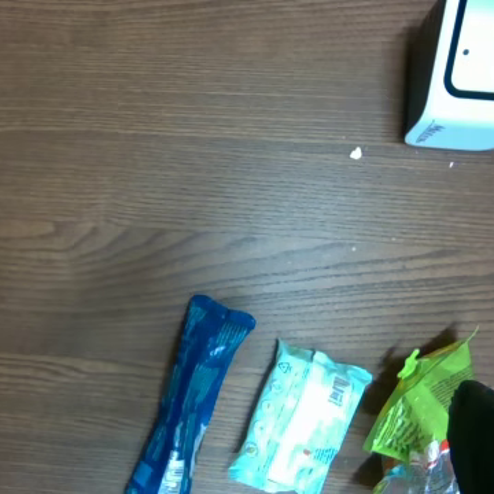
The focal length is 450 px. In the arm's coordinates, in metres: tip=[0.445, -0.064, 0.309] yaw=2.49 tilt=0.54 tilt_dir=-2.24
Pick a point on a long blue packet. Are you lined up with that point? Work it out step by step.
Long blue packet: at (220, 327)
Spot straight below the gripper: (201, 316)
Offset right in the picture ≈ 0.016 m
Offset up in the picture ≈ -0.008 m
Picture right, in the arm's axes = (cos(yaw), sin(yaw)) = (cos(2.49), sin(2.49)) = (-0.795, 0.606)
Picture up, in the arm's axes = (-sin(yaw), cos(yaw)) = (-0.606, -0.795)
Move = offset right × picture right + offset up × picture up = 0.016 × (-0.795, 0.606) + (-0.008) × (-0.606, -0.795) = (-0.008, 0.016) m
Target = tip + move = (0.445, -0.064) + (-0.008, 0.016) = (0.437, -0.048) m
Length of the move = √((-0.008)² + 0.016²) = 0.018 m
Lined up (within 0.02 m)? 0.018 < 0.02, so yes
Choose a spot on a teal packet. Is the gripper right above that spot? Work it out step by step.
Teal packet: at (313, 389)
Spot straight below the gripper: (201, 316)
Offset right in the picture ≈ 0.095 m
Offset up in the picture ≈ -0.058 m
Picture right, in the arm's axes = (cos(yaw), sin(yaw)) = (cos(2.49), sin(2.49)) = (-0.795, 0.606)
Picture up, in the arm's axes = (-sin(yaw), cos(yaw)) = (-0.606, -0.795)
Move = offset right × picture right + offset up × picture up = 0.095 × (-0.795, 0.606) + (-0.058) × (-0.606, -0.795) = (-0.040, 0.104) m
Target = tip + move = (0.445, -0.064) + (-0.040, 0.104) = (0.405, 0.040) m
Length of the move = √((-0.040)² + 0.104²) = 0.111 m
Lined up (within 0.02 m)? 0.111 ≥ 0.02, so no
